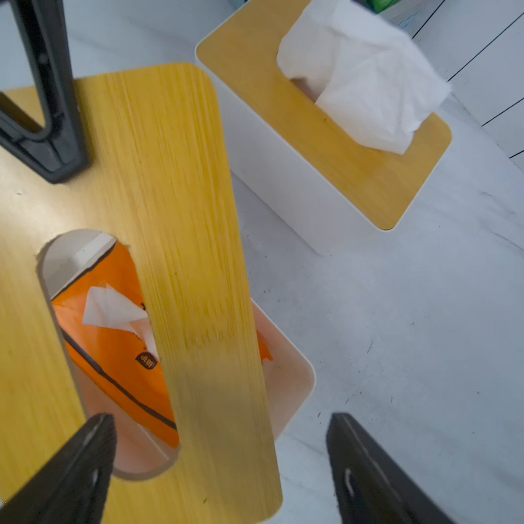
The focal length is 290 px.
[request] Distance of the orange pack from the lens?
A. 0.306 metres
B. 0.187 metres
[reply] B
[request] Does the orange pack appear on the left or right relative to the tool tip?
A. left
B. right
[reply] A
